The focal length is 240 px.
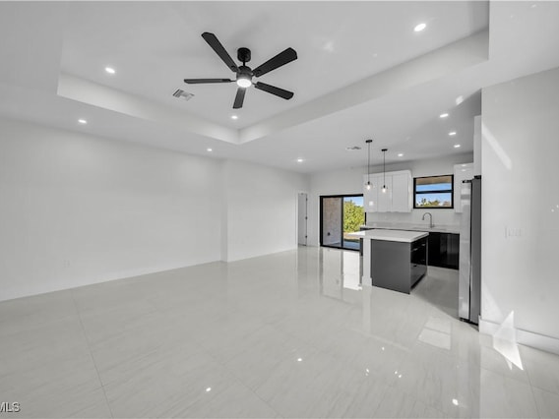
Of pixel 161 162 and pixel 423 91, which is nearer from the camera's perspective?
pixel 423 91

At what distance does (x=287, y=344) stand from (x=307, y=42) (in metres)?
3.05

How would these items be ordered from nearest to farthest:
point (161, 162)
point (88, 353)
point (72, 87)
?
point (88, 353)
point (72, 87)
point (161, 162)

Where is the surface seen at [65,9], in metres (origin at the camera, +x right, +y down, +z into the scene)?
(-1.57, -1.47, 1.68)

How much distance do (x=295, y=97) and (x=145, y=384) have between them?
3704mm

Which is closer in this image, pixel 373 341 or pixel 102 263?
pixel 373 341

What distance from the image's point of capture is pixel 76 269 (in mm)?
4086

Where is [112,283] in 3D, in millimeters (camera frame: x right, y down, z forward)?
(-3115, 1382, 4311)

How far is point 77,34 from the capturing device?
2.19m

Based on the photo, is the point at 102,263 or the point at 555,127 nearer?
the point at 555,127

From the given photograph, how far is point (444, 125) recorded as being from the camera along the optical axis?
413 cm

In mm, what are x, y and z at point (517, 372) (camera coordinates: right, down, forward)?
(2009, 1384, 2165)

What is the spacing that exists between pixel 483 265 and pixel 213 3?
3739mm

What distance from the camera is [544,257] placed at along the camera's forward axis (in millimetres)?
2533

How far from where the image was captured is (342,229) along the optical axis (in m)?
9.04

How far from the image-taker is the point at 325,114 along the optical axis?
3.51 m

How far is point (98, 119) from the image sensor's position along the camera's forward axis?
354cm

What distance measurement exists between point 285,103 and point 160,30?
6.41 ft

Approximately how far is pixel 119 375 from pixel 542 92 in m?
4.73

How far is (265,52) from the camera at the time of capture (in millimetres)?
2538

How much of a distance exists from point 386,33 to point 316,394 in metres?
3.16

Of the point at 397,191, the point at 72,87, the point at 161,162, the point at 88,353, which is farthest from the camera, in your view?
the point at 397,191

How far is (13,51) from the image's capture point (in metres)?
2.06
